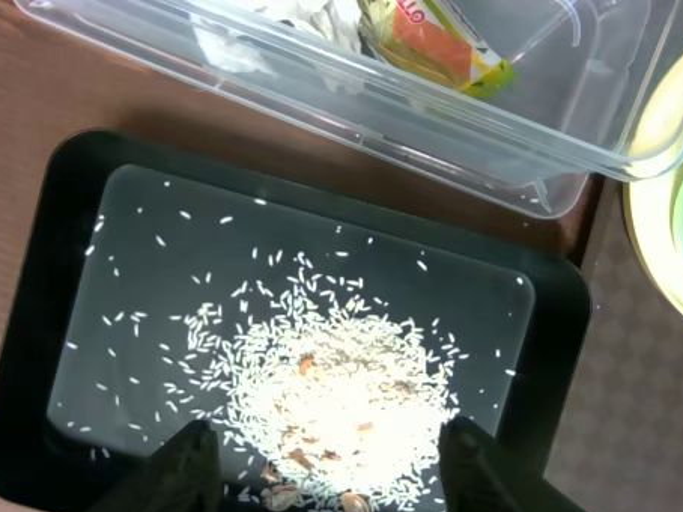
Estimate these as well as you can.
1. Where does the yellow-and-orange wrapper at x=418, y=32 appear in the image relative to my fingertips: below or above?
above
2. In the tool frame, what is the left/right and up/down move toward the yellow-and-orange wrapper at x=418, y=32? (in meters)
right 0.050 meters; up 0.073 meters
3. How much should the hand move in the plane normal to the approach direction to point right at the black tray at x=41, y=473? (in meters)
left 0.152 meters; down 0.140 meters
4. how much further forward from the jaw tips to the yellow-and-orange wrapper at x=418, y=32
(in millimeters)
211 millimeters
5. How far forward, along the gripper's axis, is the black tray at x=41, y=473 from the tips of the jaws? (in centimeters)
11.5 centimeters
